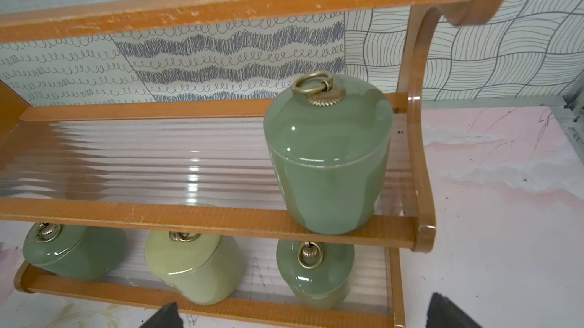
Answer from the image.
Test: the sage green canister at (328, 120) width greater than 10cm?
No

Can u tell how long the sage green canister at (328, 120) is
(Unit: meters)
0.095m

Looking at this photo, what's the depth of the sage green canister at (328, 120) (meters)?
0.133m

